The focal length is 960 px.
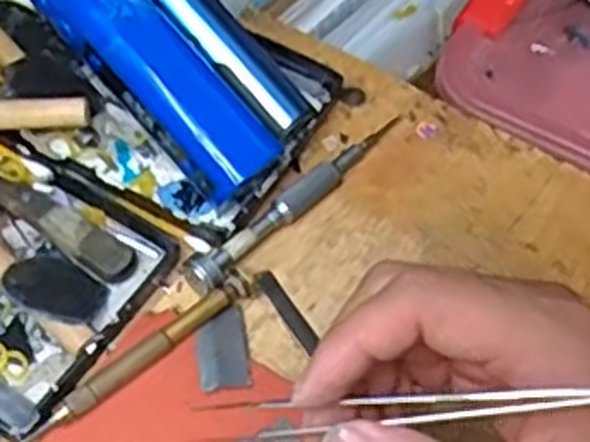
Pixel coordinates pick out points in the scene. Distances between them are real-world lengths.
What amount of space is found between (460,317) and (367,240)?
5.80 inches

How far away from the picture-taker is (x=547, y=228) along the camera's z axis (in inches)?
16.18

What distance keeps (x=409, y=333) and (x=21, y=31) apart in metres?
0.265

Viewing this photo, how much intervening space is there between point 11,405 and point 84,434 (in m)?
0.028

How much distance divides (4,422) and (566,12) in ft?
1.208

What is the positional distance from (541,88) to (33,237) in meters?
0.270

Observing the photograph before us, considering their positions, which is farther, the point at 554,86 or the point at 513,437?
the point at 554,86

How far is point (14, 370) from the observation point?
358 mm

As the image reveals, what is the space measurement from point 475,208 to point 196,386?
5.75 inches

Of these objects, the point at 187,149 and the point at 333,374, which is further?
the point at 187,149

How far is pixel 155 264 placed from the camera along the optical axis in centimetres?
38.6

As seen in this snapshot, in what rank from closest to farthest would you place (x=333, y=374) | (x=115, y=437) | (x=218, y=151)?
(x=333, y=374)
(x=115, y=437)
(x=218, y=151)

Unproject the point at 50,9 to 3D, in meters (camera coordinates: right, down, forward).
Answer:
(-0.099, -0.086, 0.389)

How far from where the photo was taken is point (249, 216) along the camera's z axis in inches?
15.54

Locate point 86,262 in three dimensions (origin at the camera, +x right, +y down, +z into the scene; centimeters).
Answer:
(-8.2, 1.6, 37.8)

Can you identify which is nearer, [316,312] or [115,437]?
[115,437]

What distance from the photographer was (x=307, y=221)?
0.409m

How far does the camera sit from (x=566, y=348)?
25.6cm

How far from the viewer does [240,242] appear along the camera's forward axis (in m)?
0.386

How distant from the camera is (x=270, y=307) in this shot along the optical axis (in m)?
0.382

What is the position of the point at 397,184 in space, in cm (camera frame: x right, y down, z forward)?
(4.4, -1.6, 42.0)

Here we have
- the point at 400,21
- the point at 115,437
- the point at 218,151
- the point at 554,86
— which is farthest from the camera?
the point at 400,21

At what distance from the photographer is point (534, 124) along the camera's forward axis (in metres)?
0.483
